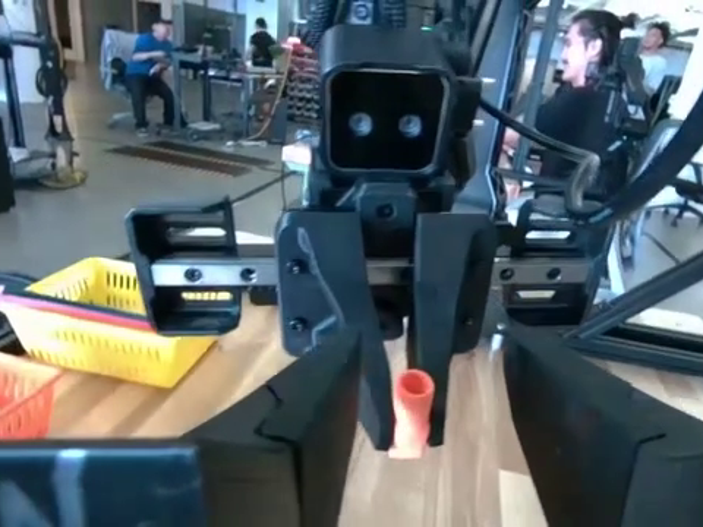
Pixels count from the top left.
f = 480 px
The photo places the eraser located at (412, 410) at a depth of 0.12 meters.
In this photo, of the surface at (201, 214) and the surface at (72, 179), the more distant one is the surface at (72, 179).
The distance from the camera to the surface at (183, 299) is 0.19 meters.
